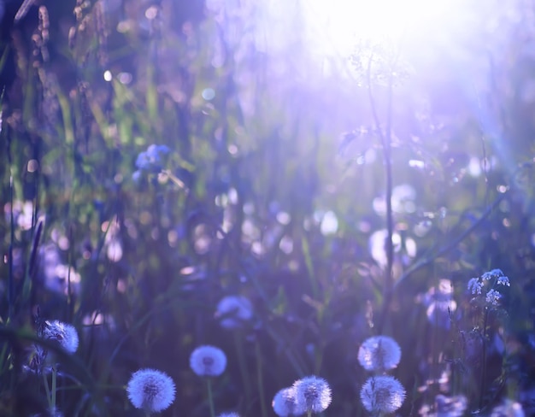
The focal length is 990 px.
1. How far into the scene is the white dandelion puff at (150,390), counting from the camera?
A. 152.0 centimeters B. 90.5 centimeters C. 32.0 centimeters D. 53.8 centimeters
B.
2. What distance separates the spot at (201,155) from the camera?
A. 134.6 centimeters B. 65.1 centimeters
A.
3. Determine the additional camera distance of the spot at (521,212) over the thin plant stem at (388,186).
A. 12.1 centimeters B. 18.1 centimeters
B.
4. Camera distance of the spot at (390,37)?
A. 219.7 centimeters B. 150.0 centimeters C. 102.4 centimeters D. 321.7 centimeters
C.
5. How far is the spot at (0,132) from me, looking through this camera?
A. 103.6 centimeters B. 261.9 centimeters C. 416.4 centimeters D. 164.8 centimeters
A.
